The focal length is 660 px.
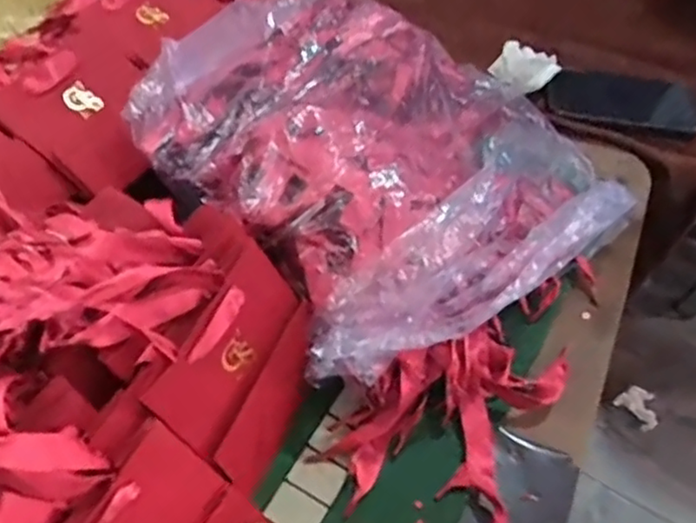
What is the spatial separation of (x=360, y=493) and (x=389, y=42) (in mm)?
398

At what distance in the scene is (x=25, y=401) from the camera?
16.57 inches

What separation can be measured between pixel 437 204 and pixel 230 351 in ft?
0.653

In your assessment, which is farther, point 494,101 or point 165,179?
point 494,101

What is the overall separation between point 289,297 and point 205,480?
14.4 cm

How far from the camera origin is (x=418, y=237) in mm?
493

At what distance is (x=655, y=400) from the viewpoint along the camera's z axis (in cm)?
106.8

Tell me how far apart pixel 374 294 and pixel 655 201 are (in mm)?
420

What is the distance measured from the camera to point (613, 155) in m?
0.690

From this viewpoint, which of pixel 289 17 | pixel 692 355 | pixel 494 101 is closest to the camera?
pixel 289 17

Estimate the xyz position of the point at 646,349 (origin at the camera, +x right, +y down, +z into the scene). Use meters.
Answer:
(0.485, 0.143, 1.102)

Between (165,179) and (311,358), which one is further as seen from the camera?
(165,179)

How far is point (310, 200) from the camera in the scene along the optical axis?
520 mm

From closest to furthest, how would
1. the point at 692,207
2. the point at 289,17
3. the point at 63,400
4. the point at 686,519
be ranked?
the point at 63,400 → the point at 289,17 → the point at 692,207 → the point at 686,519

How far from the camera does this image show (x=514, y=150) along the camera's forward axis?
66.5 cm

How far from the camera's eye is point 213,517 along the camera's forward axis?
44.0cm

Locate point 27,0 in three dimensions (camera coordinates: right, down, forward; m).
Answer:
(-0.428, -0.348, 0.861)

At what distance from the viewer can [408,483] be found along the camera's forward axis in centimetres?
60.7

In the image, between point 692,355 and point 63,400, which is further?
point 692,355

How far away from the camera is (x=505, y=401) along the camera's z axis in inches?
20.83

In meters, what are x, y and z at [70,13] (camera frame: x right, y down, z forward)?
(-0.293, -0.262, 0.685)

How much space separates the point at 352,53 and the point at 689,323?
820 millimetres

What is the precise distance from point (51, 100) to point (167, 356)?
325 millimetres
